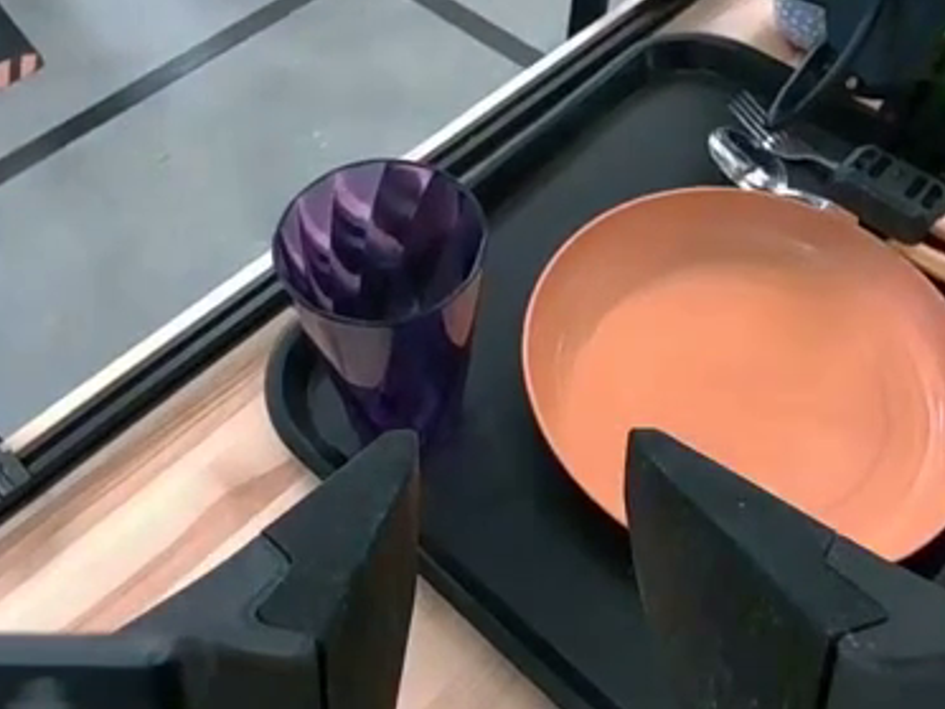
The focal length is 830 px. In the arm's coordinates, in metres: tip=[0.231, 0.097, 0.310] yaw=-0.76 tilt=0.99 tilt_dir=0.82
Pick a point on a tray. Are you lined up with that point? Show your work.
Tray: pixel (529, 562)
Spot straight below the gripper: below the picture
Gap right in the picture ≈ 0.020 m
Gap up in the picture ≈ 0.109 m
Picture right, in the arm's axes = (cos(yaw), sin(yaw)) = (cos(-0.76), sin(-0.76)) = (0.725, -0.689)
Picture up, in the arm's axes = (-sin(yaw), cos(yaw)) = (0.689, 0.725)
Move = gap right × picture right + gap up × picture up = 0.020 × (0.725, -0.689) + 0.109 × (0.689, 0.725) = (0.090, 0.065) m
New position = tip + move = (0.231, 0.097) + (0.090, 0.065) = (0.321, 0.162) m
Distance to move = √(0.090² + 0.065²) = 0.111 m
Lined up (within 0.02 m)? 0.111 ≥ 0.02, so no
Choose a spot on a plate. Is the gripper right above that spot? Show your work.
Plate: pixel (737, 329)
Spot straight below the gripper: below the picture
Gap right in the picture ≈ 0.156 m
Gap up in the picture ≈ 0.250 m
Picture right, in the arm's axes = (cos(yaw), sin(yaw)) = (cos(-0.76), sin(-0.76)) = (0.725, -0.689)
Picture up, in the arm's axes = (-sin(yaw), cos(yaw)) = (0.689, 0.725)
Move = gap right × picture right + gap up × picture up = 0.156 × (0.725, -0.689) + 0.250 × (0.689, 0.725) = (0.285, 0.074) m
New position = tip + move = (0.231, 0.097) + (0.285, 0.074) = (0.516, 0.171) m
Distance to move = √(0.285² + 0.074²) = 0.294 m
Lined up (within 0.02 m)? 0.294 ≥ 0.02, so no
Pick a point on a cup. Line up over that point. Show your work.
Cup: pixel (382, 229)
Spot straight below the gripper: below the picture
Gap right in the picture ≈ -0.048 m
Gap up in the picture ≈ 0.211 m
Picture right, in the arm's axes = (cos(yaw), sin(yaw)) = (cos(-0.76), sin(-0.76)) = (0.725, -0.689)
Picture up, in the arm's axes = (-sin(yaw), cos(yaw)) = (0.689, 0.725)
Move = gap right × picture right + gap up × picture up = -0.048 × (0.725, -0.689) + 0.211 × (0.689, 0.725) = (0.111, 0.186) m
New position = tip + move = (0.231, 0.097) + (0.111, 0.186) = (0.342, 0.283) m
Distance to move = √(0.111² + 0.186²) = 0.217 m
Lined up already (within 0.02 m)? 0.217 ≥ 0.02, so no
